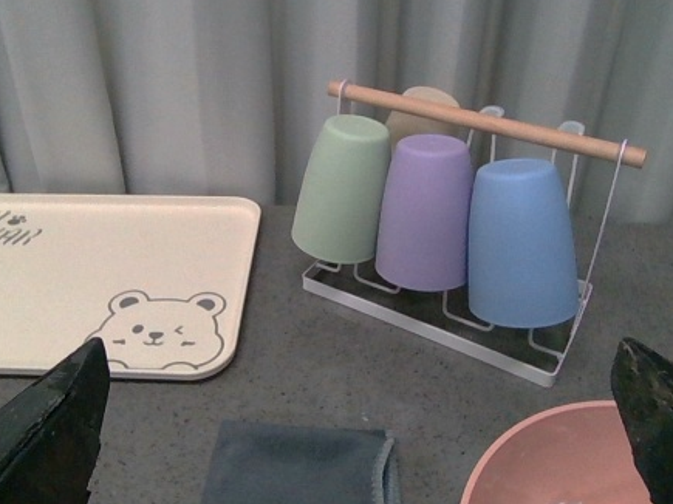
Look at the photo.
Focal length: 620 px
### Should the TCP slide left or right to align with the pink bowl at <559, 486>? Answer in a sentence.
With respect to the fingers, the pink bowl at <559, 486> is located on the right.

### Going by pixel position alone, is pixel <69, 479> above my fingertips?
No.

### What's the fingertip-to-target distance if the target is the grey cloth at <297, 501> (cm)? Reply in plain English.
Straight-line range from the fingertips to the grey cloth at <297, 501>: 32 centimetres.

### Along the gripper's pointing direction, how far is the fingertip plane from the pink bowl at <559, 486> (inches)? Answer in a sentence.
Projected onto the approach axis, the distance from the fingertips to the pink bowl at <559, 486> comes to 6 inches.

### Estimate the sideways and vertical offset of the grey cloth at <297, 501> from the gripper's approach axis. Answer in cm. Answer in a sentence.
To line the gripper up with the grey cloth at <297, 501> in its own frame, it should move 1 centimetre to the left and 27 centimetres down.

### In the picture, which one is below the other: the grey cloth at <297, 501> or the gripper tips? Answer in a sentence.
The grey cloth at <297, 501> appears below the gripper tips in the picture.

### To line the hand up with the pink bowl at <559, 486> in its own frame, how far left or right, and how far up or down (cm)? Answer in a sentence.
To center the pink bowl at <559, 486> on the tool axis, the gripper moves 13 centimetres right and 23 centimetres down.

